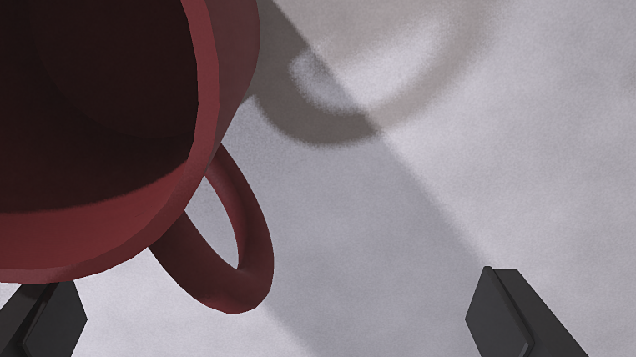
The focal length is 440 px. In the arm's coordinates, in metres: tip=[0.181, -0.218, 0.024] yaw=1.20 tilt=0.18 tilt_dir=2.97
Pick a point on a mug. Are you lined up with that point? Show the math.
Mug: pixel (91, 138)
Spot straight below the gripper: (283, 189)
Gap right in the picture ~ -0.058 m
Gap up in the picture ~ 0.022 m
Picture right, in the arm's axes = (cos(yaw), sin(yaw)) = (cos(1.20), sin(1.20)) = (0.362, 0.932)
Picture up, in the arm's axes = (-sin(yaw), cos(yaw)) = (-0.932, 0.362)
Move = gap right * picture right + gap up * picture up = -0.058 * (0.362, 0.932) + 0.022 * (-0.932, 0.362) = (-0.042, -0.046) m
Target = tip + move = (0.181, -0.218) + (-0.042, -0.046) = (0.139, -0.264) m
Distance to move = sqrt((-0.042)**2 + (-0.046)**2) = 0.062 m
Lined up (within 0.02 m)? 0.062 >= 0.02, so no
